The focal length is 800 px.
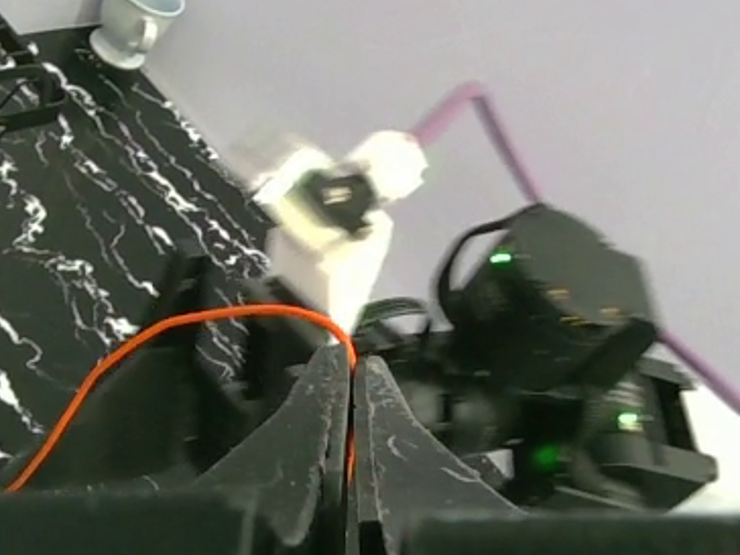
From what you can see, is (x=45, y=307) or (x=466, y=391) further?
(x=45, y=307)

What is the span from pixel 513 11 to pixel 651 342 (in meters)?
0.542

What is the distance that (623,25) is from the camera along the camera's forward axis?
2.351 ft

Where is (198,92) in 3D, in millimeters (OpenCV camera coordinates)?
(-211, -227, 970)

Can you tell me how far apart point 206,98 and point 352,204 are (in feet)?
2.497

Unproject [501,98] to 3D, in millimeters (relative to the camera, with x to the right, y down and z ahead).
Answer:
(132, -180, 797)

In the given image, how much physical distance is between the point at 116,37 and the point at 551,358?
2.502ft

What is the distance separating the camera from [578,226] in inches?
12.08

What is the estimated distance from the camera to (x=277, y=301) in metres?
0.293

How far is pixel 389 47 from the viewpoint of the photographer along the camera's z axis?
834 millimetres

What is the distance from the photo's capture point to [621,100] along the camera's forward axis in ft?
2.433

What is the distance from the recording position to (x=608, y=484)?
32.9 cm

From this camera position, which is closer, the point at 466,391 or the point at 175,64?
the point at 466,391

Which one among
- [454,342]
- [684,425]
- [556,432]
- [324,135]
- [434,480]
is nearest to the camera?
[434,480]

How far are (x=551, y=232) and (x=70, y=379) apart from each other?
0.489 metres

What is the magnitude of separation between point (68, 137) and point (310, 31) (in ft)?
0.926

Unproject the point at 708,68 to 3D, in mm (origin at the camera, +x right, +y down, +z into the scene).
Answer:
(299, -185, 696)

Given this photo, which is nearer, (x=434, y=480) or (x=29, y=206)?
(x=434, y=480)

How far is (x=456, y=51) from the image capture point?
2.630 feet

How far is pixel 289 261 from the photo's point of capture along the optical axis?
279 mm

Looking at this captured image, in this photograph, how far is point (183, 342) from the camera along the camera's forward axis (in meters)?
0.327

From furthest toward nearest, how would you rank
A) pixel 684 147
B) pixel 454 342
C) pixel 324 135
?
pixel 324 135, pixel 684 147, pixel 454 342

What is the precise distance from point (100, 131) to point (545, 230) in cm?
66.4
